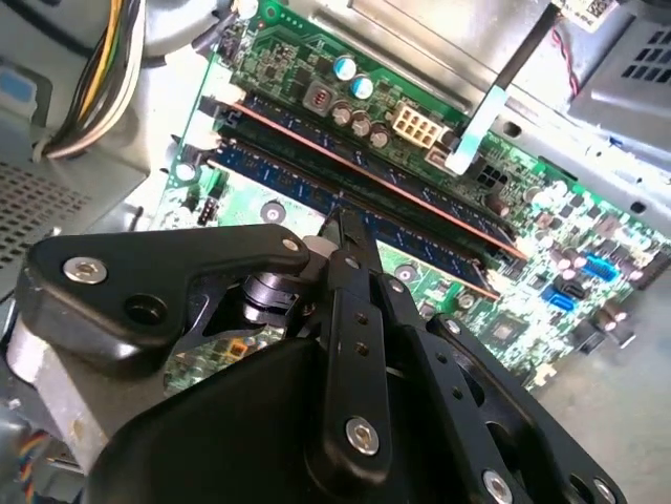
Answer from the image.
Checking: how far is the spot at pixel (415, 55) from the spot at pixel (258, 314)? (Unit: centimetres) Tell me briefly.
About 13.4 cm, straight-line.
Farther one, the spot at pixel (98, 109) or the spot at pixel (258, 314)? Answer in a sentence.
The spot at pixel (98, 109) sits farther back.
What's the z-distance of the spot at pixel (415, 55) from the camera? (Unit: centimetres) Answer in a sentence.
It's roughly 17.7 cm from the lens.
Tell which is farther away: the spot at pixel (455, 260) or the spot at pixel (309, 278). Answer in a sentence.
The spot at pixel (455, 260) is further away.
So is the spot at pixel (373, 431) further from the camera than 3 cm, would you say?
Yes.
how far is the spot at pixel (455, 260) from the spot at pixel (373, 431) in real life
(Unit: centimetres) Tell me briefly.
About 13.8 cm apart.
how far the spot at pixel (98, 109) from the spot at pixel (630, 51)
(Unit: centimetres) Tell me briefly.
21.7 cm or so.
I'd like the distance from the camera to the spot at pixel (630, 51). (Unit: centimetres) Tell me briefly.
Roughly 16.7 cm from the viewpoint.
